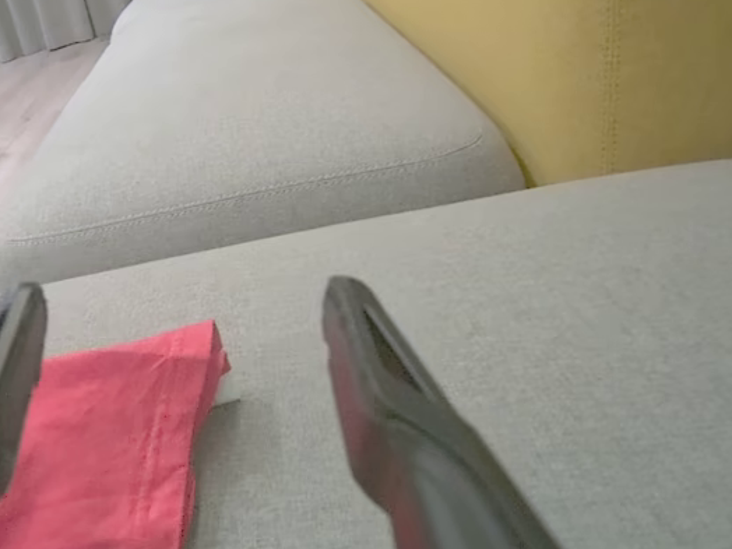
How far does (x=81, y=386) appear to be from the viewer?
26.6 cm

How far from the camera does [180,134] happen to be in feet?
2.440

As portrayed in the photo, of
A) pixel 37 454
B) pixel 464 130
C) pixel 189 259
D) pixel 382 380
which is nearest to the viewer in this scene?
pixel 382 380

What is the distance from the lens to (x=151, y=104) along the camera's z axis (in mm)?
844

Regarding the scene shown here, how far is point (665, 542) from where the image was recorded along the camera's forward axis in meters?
0.267

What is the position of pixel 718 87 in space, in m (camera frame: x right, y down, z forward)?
(0.263, -0.145, 0.606)

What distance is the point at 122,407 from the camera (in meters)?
0.269

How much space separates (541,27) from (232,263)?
0.375 meters

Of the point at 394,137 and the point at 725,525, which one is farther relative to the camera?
the point at 394,137

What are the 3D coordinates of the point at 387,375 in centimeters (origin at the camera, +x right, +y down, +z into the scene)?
(0.2, 1.3, 9.7)

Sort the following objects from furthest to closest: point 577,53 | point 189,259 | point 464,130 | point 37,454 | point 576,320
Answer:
point 464,130 → point 577,53 → point 189,259 → point 576,320 → point 37,454

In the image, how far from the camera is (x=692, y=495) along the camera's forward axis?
28.3 cm

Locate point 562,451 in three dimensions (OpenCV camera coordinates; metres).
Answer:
(0.073, 0.069, 0.301)

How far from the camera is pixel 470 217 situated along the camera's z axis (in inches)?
19.40

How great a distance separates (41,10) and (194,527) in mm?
3899

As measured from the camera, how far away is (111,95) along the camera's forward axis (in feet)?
3.094

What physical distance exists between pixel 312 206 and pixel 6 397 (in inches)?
23.35

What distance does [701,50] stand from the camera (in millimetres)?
591

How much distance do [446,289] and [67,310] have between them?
0.237m

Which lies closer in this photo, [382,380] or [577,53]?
[382,380]

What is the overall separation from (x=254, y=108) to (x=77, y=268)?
27.6 cm

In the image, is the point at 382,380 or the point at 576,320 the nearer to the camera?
the point at 382,380

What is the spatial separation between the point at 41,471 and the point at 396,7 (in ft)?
3.665
